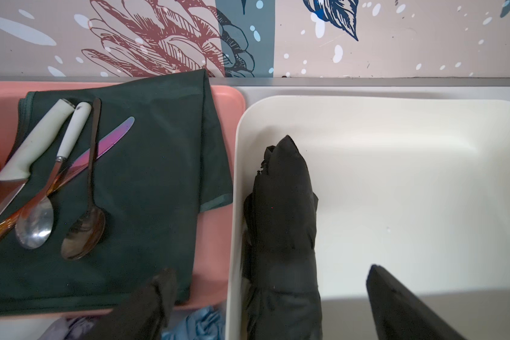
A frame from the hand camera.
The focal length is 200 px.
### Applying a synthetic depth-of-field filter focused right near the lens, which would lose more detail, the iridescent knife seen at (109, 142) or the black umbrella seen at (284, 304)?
The iridescent knife.

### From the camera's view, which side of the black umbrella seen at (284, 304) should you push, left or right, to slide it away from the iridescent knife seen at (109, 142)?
Left.

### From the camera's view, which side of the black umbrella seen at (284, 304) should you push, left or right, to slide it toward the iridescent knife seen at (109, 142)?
Right.

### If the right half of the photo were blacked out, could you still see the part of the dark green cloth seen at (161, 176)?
Yes.

